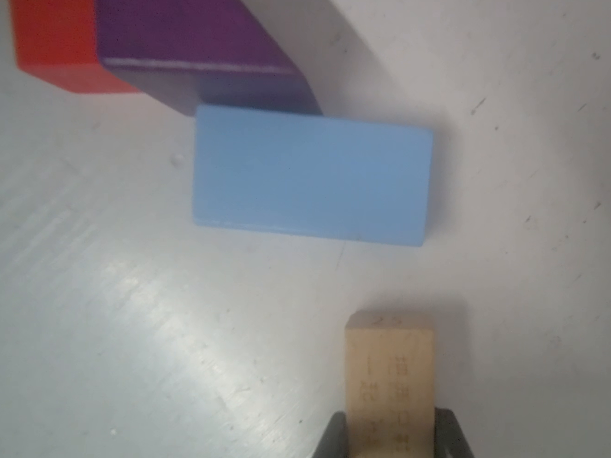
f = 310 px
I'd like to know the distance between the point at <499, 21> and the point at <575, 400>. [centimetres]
about 11.2 centimetres
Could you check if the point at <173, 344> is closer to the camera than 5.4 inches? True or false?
true
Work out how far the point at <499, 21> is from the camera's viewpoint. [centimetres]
about 8.4 centimetres
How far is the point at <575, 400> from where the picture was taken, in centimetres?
about 8.5 centimetres
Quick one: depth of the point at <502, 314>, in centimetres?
about 8.7 centimetres
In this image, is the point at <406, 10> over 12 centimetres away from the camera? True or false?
false
